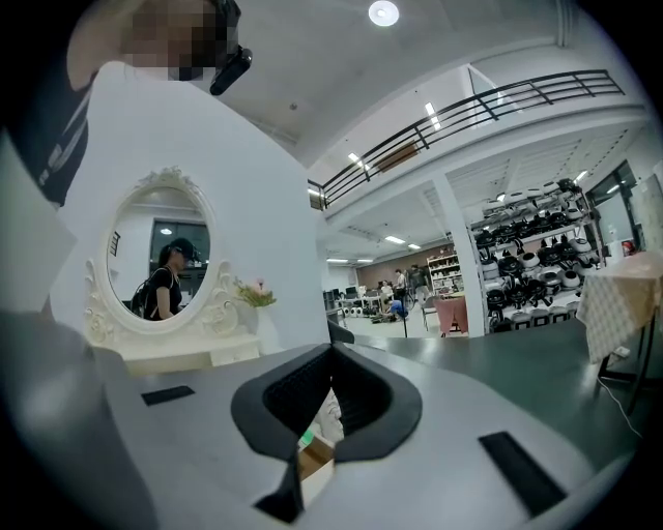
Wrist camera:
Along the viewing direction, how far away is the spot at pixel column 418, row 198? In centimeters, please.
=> 259.9
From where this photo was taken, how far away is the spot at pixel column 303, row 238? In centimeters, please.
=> 100.5
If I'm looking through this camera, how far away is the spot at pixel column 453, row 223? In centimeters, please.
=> 180.0
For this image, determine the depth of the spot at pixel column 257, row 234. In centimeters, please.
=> 75.0
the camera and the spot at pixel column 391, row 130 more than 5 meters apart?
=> no
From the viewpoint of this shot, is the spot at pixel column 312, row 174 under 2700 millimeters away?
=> no
